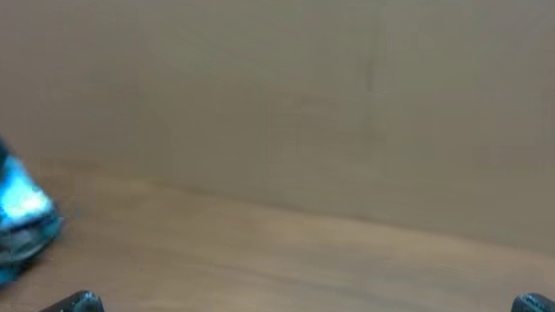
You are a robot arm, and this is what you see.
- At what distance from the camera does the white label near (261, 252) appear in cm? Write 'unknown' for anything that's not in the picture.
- unknown
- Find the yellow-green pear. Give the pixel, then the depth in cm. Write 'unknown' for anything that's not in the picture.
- unknown
